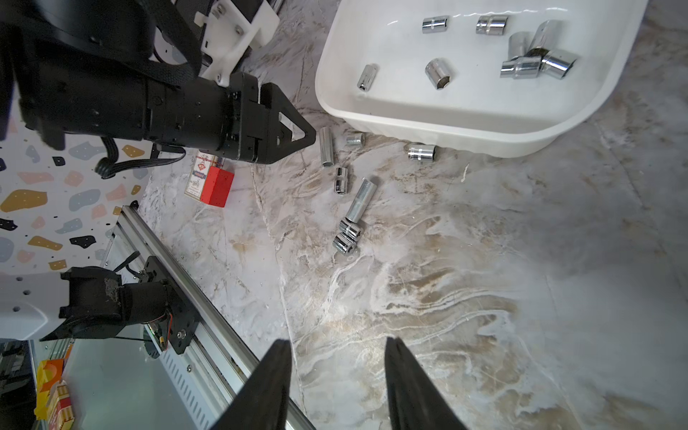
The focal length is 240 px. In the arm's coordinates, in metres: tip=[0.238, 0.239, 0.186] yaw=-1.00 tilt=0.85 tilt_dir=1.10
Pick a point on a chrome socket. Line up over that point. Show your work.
Chrome socket: at (491, 25)
Spot straight below the gripper: (425, 307)
Error right in the image ≈ 0.088 m
Error up in the image ≈ 0.261 m
Image right, in the arm's axes = (cos(yaw), sin(yaw)) = (cos(-1.00), sin(-1.00)) = (0.540, -0.841)
Image up, in the arm's axes = (-sin(yaw), cos(yaw)) = (0.841, 0.540)
Move = error right × image right + error up × image up = 0.088 × (0.540, -0.841) + 0.261 × (0.841, 0.540) = (0.267, 0.067) m
New position = tip + move = (0.238, 0.239) + (0.267, 0.067) = (0.505, 0.306) m
Length of the move = √(0.267² + 0.067²) = 0.275 m
Lined up before the move (within 0.02 m)? 0.275 ≥ 0.02, so no
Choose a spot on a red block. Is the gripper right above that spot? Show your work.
Red block: at (218, 182)
Spot straight below the gripper: (425, 307)
Error right in the image ≈ -0.312 m
Error up in the image ≈ 0.169 m
Image right, in the arm's axes = (cos(yaw), sin(yaw)) = (cos(-1.00), sin(-1.00)) = (0.540, -0.841)
Image up, in the arm's axes = (-sin(yaw), cos(yaw)) = (0.841, 0.540)
Move = error right × image right + error up × image up = -0.312 × (0.540, -0.841) + 0.169 × (0.841, 0.540) = (-0.026, 0.354) m
New position = tip + move = (0.238, 0.239) + (-0.026, 0.354) = (0.212, 0.593) m
Length of the move = √((-0.026)² + 0.354²) = 0.355 m
Lined up (within 0.02 m)? 0.355 ≥ 0.02, so no
